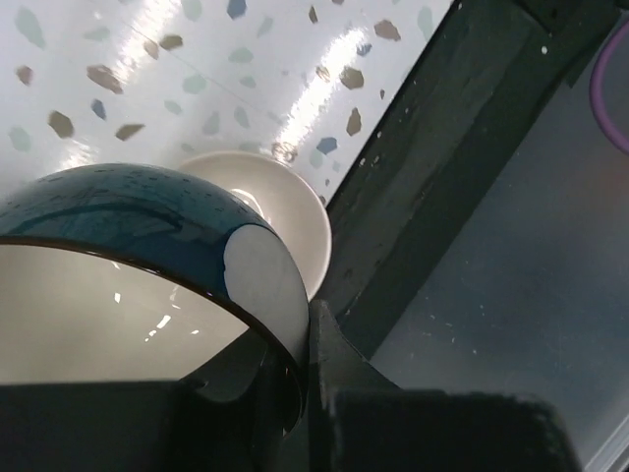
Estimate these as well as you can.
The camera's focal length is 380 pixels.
<question>In the actual world, the teal bowl @ (128,210) is how far from the cream bowl @ (290,210)?</question>
<answer>16.4 cm</answer>
<question>Which has the larger distance to the camera, the teal bowl @ (128,210) or the cream bowl @ (290,210)?</question>
<answer>the cream bowl</answer>
<question>From where this photo was taken, how far away is the surface at (26,330)?</question>
<answer>12.7 cm</answer>
<question>From this vantage point, how far off is the surface at (129,85)?</question>
<answer>23.7 cm</answer>
<question>How far is the surface at (268,58) from where the picture was taken?</question>
<answer>25.3 cm</answer>
<question>Tell me the distance between the camera and the surface at (40,367).</question>
<answer>13.2 cm</answer>
<question>Judging from the image, how far is the surface at (268,58) from the surface at (40,367)?</question>
<answer>21.4 cm</answer>
